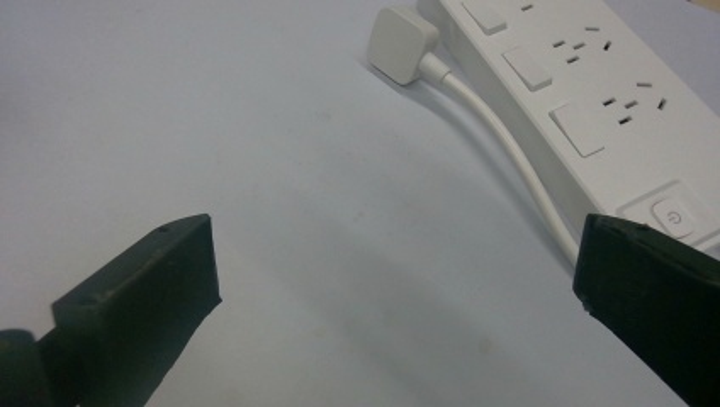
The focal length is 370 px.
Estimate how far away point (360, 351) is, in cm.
17.6
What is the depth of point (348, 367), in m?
0.174
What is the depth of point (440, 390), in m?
0.169
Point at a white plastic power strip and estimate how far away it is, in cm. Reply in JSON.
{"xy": [613, 128], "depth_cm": 18.7}
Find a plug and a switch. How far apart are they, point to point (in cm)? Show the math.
Plug: at (403, 38), depth: about 20.7 cm
Switch: at (530, 72), depth: about 19.9 cm
Difference across the image: about 7.2 cm
Depth difference = 20.7 - 19.9 = 0.8 cm
Distance = sqrt(difference across the image^2 + depth difference^2) = sqrt(7.2^2 + 0.8^2) = 7.2 cm
